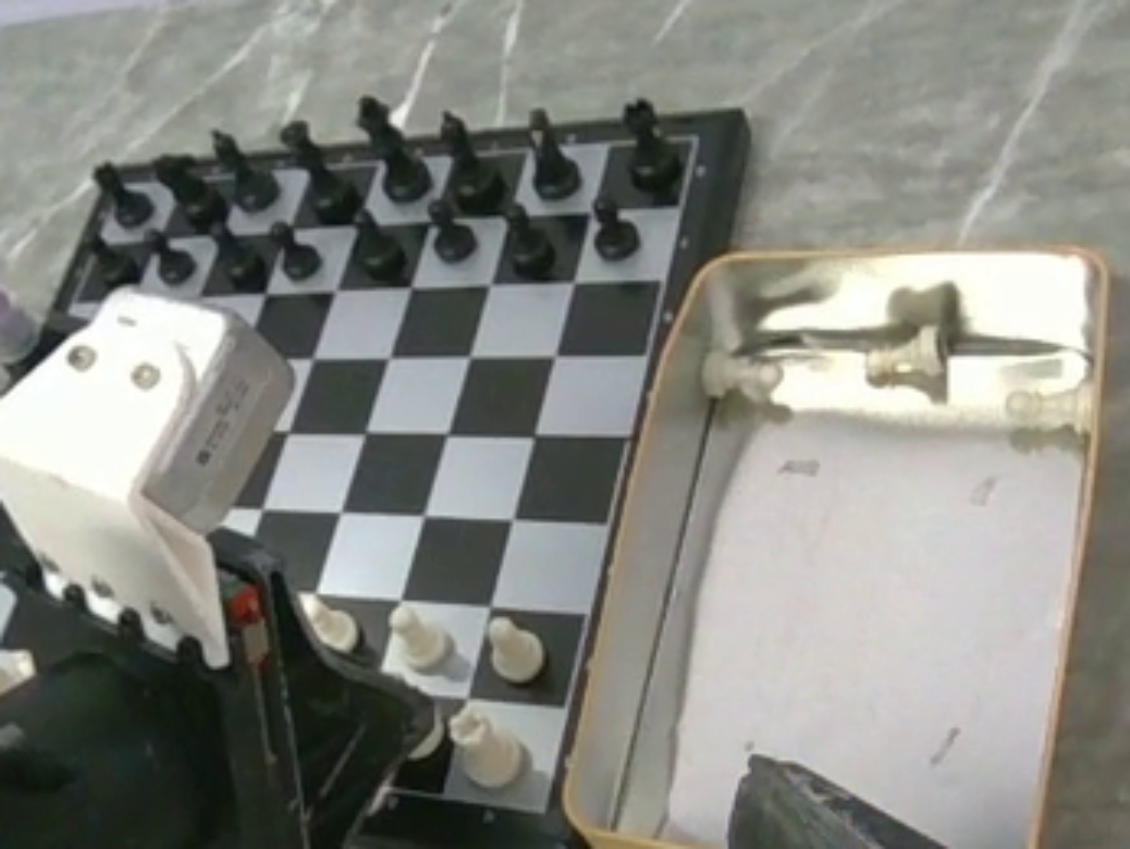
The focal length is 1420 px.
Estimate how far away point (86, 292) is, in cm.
60.0
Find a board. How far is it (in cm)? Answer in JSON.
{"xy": [432, 497], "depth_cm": 47.8}
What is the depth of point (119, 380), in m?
0.285
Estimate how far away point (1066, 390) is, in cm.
42.0
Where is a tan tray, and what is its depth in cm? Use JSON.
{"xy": [893, 448], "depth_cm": 43.6}
